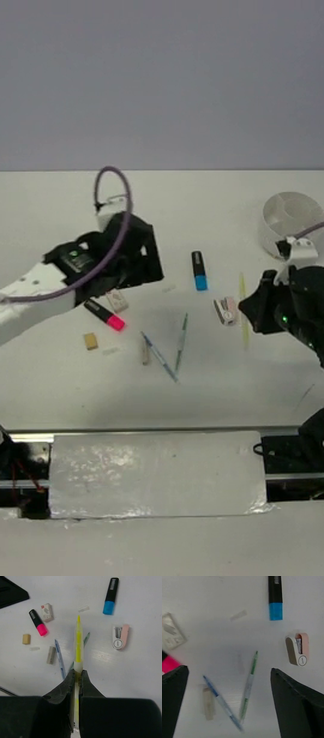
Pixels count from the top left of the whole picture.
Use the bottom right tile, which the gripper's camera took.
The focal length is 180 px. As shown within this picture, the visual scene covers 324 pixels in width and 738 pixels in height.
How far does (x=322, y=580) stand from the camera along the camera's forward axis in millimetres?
377

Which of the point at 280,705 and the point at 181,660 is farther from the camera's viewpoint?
the point at 181,660

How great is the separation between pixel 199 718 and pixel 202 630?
16.2 centimetres

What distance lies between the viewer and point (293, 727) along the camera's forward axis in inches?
3.57

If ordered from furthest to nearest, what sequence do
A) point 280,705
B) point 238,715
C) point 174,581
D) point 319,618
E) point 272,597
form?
point 319,618 > point 238,715 > point 272,597 > point 174,581 > point 280,705

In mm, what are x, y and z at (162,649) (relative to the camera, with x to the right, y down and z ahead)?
(-134, -12, 286)

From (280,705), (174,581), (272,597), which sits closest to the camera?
(280,705)

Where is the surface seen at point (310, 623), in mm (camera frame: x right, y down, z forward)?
(144, -71, 381)

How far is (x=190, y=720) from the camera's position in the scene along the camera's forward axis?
321mm

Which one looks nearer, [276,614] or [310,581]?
[276,614]

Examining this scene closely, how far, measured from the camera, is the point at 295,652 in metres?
0.35

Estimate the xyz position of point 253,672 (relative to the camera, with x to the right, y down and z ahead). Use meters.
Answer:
(0.020, 0.030, 0.346)

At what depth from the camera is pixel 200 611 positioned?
0.30m

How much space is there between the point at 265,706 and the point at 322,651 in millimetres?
177

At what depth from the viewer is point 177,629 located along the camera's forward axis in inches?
10.99

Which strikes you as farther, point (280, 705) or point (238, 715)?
point (238, 715)

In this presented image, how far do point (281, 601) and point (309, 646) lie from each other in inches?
4.80

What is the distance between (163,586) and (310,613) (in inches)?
11.53

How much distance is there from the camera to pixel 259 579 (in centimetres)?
32.8

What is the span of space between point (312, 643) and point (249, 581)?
0.19 m

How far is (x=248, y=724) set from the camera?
36.3cm

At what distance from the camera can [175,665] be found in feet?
0.94

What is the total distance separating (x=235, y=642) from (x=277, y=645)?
0.09 m
